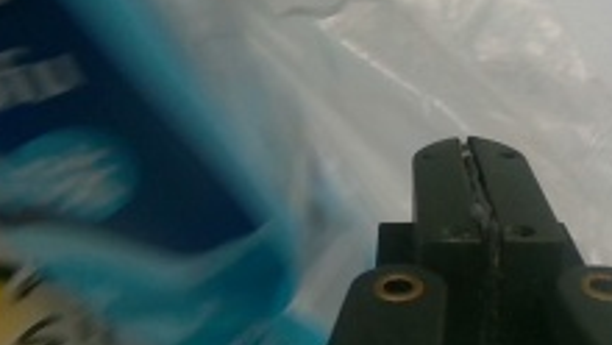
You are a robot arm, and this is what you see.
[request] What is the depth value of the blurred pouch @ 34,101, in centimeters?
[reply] 8.3 centimeters
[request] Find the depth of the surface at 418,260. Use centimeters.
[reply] 7.9 centimeters
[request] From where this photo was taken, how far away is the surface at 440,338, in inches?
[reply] 2.5 inches
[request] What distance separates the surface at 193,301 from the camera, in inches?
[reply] 4.6 inches
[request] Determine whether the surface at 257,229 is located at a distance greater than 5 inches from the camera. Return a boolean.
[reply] False
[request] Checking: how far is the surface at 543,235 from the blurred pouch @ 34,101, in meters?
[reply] 0.067 meters
